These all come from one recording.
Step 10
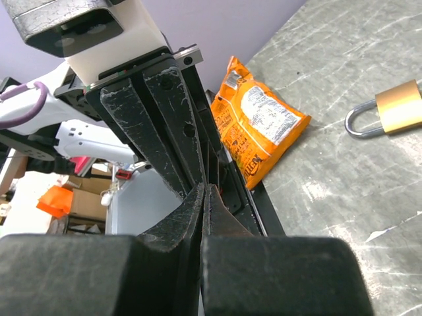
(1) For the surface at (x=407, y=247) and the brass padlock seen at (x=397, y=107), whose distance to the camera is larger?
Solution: the brass padlock seen at (x=397, y=107)
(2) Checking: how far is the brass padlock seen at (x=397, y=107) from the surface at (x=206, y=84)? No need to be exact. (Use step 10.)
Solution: 49 cm
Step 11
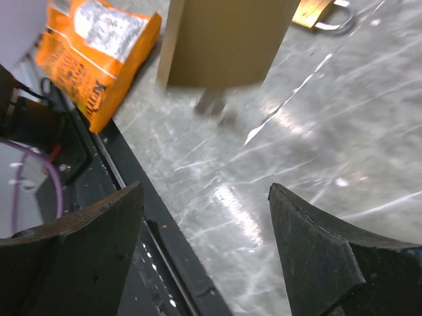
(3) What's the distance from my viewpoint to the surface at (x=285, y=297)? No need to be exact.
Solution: 19 cm
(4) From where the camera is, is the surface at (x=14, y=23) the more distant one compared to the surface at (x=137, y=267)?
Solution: yep
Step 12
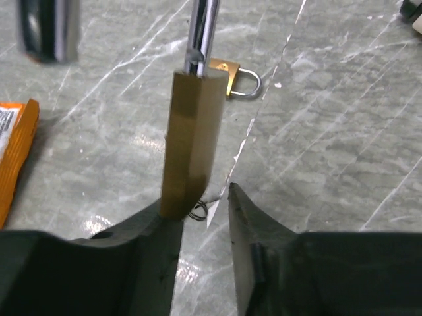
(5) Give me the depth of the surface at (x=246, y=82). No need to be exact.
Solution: 26 cm
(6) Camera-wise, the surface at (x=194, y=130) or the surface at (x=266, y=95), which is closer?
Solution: the surface at (x=194, y=130)
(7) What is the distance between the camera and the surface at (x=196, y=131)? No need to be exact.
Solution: 8 cm
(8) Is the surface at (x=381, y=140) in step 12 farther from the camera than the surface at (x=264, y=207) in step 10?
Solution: nope
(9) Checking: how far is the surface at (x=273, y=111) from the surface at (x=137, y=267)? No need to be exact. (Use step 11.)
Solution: 20 cm
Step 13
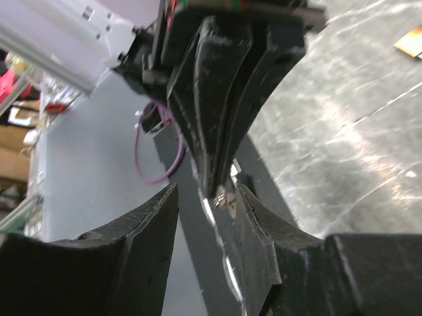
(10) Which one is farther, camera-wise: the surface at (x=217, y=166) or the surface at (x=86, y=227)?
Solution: the surface at (x=86, y=227)
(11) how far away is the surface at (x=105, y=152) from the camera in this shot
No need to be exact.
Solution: 59 cm
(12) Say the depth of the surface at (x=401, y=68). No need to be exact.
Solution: 32 cm
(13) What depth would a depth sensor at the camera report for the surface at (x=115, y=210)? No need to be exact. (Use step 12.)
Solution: 24 cm
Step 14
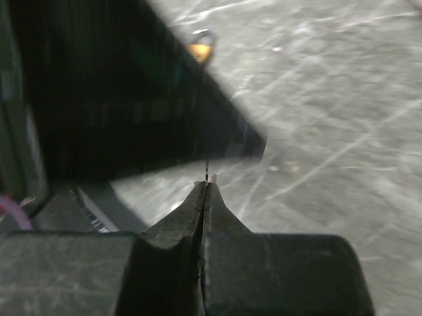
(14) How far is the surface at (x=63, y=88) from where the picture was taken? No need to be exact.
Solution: 7 cm
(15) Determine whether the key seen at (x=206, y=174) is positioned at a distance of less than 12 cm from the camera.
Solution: nope
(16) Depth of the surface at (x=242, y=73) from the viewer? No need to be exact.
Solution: 31 cm
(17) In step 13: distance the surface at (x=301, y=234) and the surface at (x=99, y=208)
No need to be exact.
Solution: 53 cm
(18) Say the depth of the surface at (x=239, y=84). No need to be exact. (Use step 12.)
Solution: 26 cm
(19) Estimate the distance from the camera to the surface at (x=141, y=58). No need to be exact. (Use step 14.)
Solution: 8 cm
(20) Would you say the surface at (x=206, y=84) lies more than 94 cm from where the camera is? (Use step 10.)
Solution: nope
